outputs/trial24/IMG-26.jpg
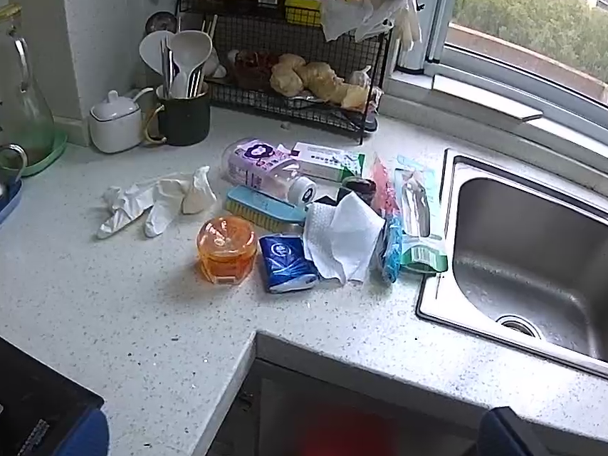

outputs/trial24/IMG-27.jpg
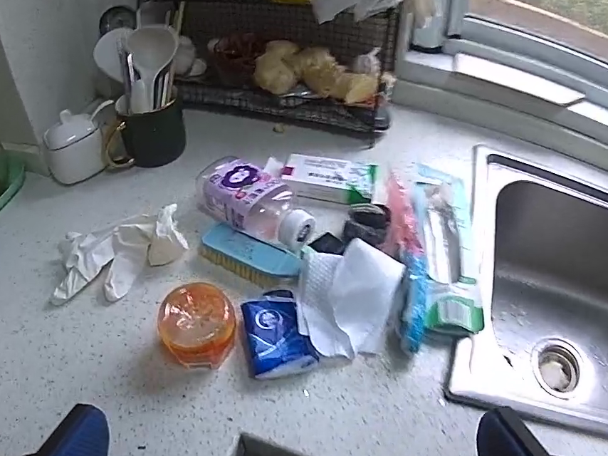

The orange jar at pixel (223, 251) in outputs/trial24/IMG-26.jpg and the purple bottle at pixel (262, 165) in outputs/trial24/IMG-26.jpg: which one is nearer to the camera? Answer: orange jar
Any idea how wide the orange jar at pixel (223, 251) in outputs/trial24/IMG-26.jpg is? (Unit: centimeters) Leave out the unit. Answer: 6.4
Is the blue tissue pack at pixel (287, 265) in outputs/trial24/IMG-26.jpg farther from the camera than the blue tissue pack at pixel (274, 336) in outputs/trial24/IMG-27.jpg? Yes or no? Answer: Yes.
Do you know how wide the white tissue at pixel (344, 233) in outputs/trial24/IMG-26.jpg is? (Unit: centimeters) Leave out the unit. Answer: 8.7
